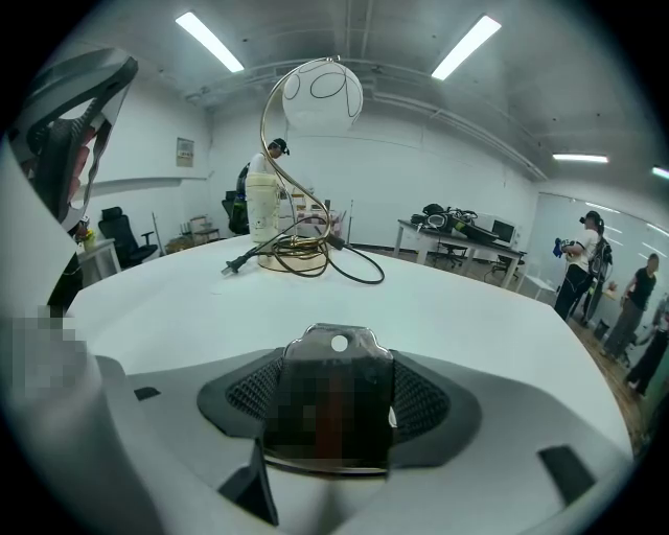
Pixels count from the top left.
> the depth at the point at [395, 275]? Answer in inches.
11.1 in, roughly.
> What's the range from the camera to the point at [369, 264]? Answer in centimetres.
32.0 cm, roughly.
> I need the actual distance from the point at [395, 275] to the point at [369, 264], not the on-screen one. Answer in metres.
My estimate is 0.060 m.
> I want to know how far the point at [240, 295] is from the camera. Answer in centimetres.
18.7 cm.
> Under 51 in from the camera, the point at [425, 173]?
No.
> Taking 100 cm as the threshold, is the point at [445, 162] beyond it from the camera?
Yes.
